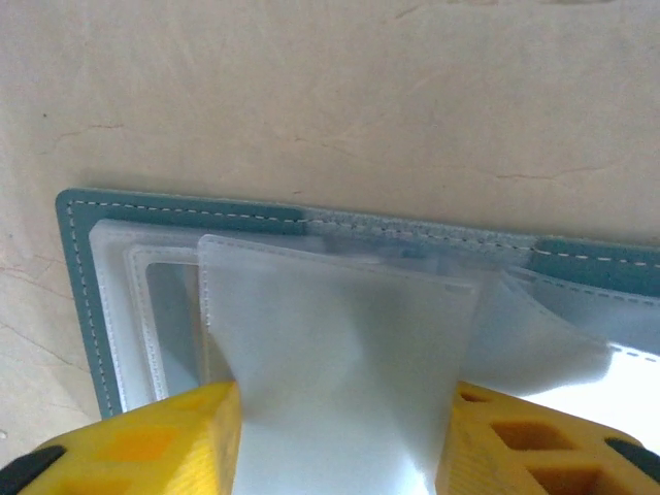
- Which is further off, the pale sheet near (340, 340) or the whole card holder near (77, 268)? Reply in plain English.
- The whole card holder is the farther one.
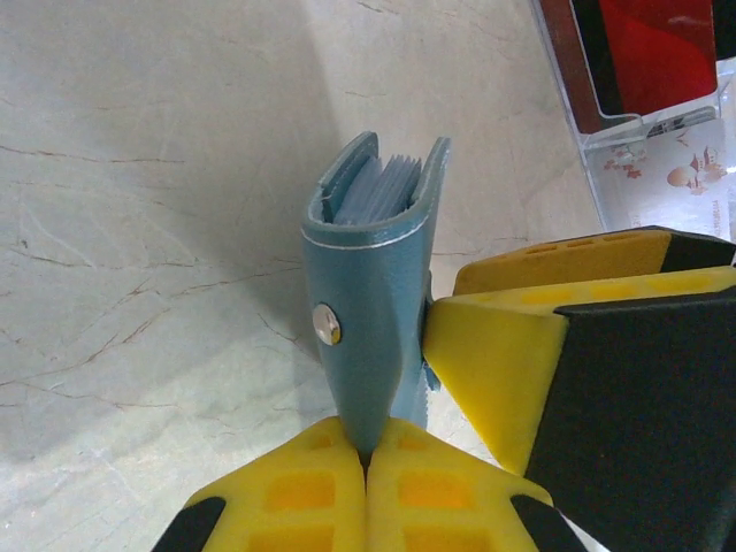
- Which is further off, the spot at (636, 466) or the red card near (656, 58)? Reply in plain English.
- The red card near (656, 58) is the farther one.
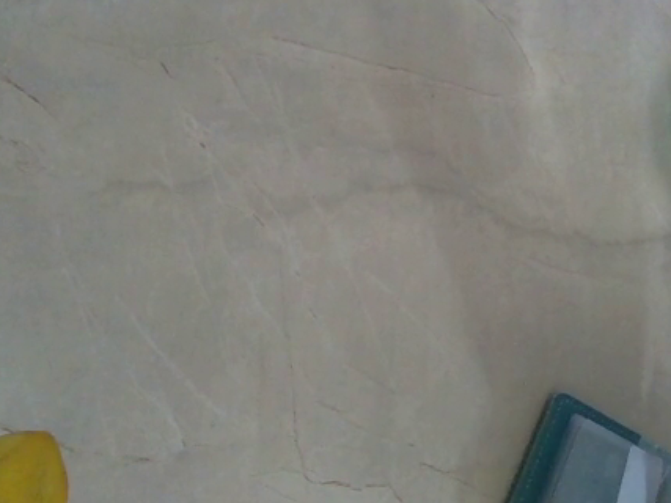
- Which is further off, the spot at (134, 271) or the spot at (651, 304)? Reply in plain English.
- The spot at (651, 304) is the farther one.
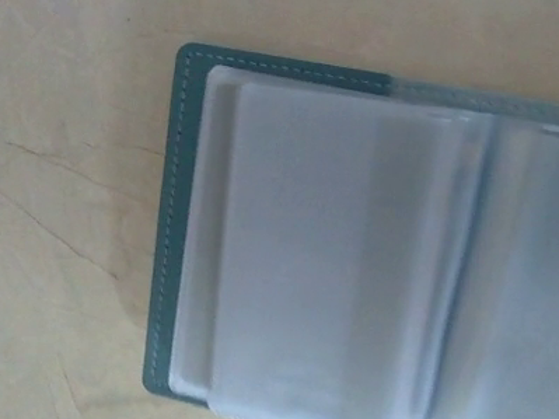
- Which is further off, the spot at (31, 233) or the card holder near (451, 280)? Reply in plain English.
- The spot at (31, 233) is the farther one.
